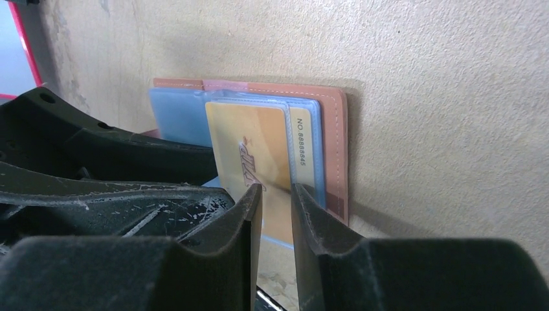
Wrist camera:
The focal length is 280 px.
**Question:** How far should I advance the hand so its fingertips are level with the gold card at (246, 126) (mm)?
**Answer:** The gold card at (246, 126): 27 mm.

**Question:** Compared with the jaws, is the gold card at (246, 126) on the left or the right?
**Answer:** I'm going with left.

